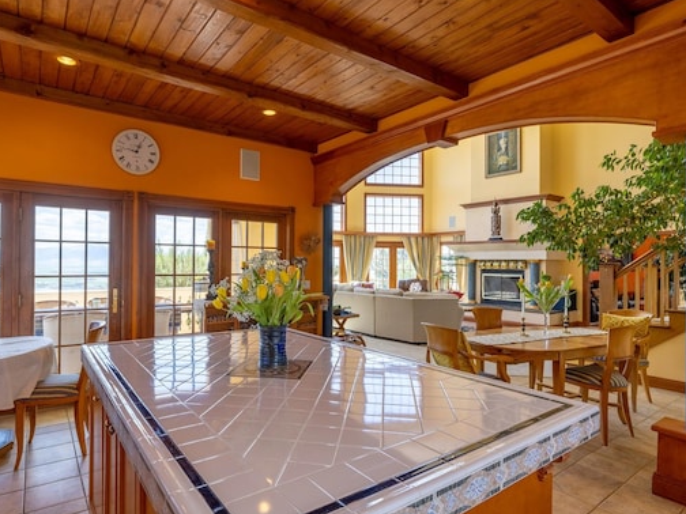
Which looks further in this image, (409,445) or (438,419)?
(438,419)

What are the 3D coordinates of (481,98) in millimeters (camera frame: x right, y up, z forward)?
(1059, 1227, 3159)

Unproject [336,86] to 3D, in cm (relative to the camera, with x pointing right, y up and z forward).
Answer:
(-6, 143, 335)

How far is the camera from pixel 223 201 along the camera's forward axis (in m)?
4.39

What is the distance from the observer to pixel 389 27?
2517 mm

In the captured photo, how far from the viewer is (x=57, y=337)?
11.4 ft

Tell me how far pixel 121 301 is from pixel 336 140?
9.71 ft

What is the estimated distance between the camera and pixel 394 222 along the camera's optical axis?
12.0 meters

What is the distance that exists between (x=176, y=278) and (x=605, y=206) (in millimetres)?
4212

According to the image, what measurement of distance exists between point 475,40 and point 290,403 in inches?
101

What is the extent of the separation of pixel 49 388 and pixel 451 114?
365 cm

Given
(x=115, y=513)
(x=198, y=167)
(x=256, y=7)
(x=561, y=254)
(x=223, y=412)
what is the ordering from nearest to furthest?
(x=223, y=412) → (x=115, y=513) → (x=256, y=7) → (x=198, y=167) → (x=561, y=254)

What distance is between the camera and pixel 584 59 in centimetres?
257

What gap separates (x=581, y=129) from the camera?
29.3 ft

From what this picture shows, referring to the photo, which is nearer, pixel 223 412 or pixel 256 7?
pixel 223 412

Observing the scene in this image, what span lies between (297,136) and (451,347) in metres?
3.10

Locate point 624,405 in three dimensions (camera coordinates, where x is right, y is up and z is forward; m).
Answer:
(2.12, -1.14, 3.12)

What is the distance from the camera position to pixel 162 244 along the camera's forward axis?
4059 mm

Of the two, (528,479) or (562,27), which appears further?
(562,27)

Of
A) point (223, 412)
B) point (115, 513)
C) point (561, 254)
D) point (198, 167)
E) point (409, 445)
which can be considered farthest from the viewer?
point (561, 254)

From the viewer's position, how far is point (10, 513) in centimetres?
193

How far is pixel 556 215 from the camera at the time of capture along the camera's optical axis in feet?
13.0

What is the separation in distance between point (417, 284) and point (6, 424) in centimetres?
832
